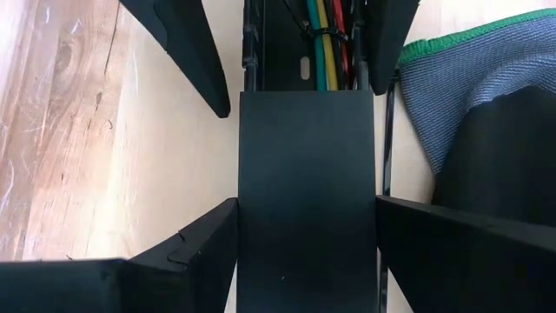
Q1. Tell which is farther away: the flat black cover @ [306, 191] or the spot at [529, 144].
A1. The spot at [529, 144]

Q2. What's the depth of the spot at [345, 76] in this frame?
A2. About 13.6 centimetres

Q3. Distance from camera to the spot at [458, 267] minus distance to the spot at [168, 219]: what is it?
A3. About -8.5 centimetres

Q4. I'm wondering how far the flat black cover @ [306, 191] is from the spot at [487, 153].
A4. About 9.1 centimetres

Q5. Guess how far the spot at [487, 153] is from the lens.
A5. About 12.7 centimetres

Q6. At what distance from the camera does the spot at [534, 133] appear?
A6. About 12.8 centimetres

